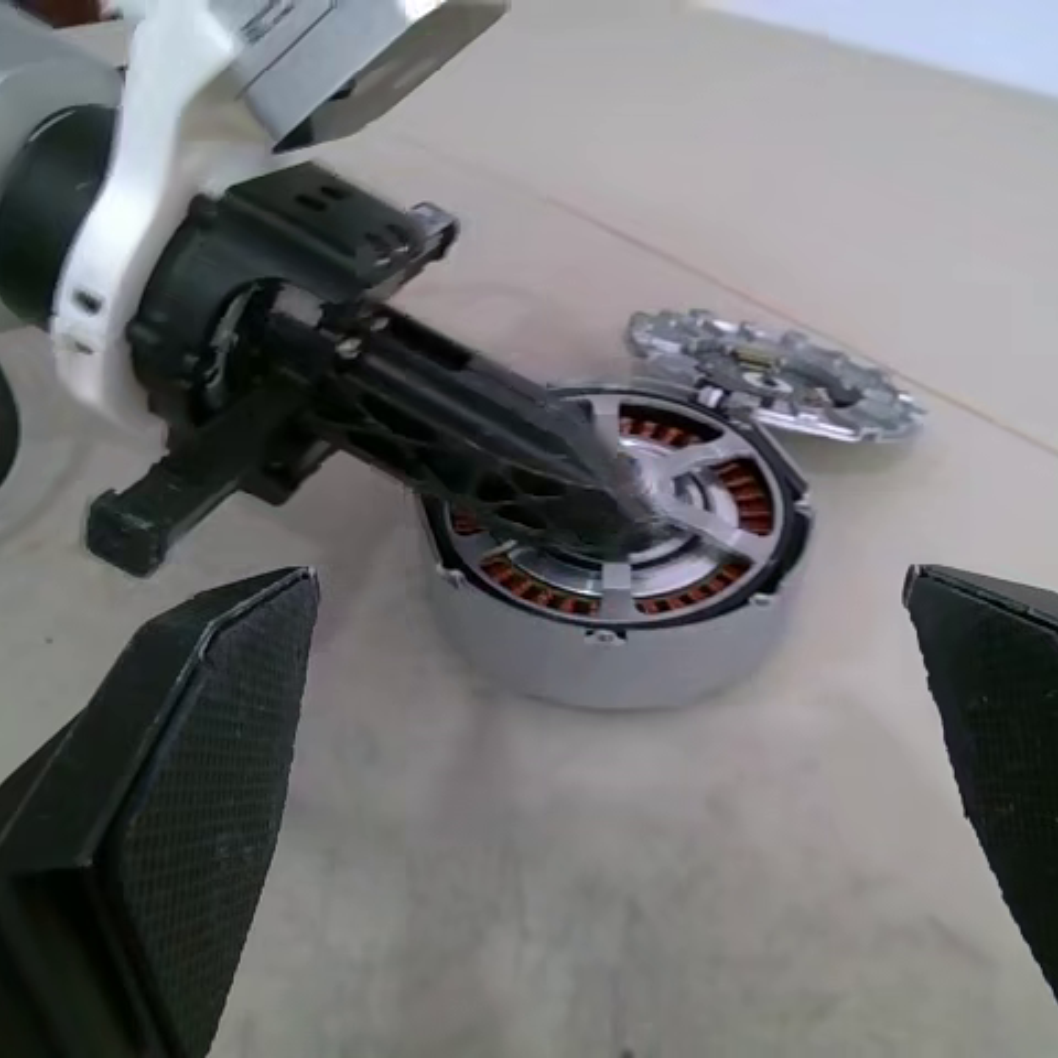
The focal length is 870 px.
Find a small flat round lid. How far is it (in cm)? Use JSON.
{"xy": [776, 369], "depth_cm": 26.0}
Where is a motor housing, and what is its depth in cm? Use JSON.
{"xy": [613, 596], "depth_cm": 18.2}
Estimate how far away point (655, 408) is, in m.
0.23
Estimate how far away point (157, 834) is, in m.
0.06
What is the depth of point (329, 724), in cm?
18.6
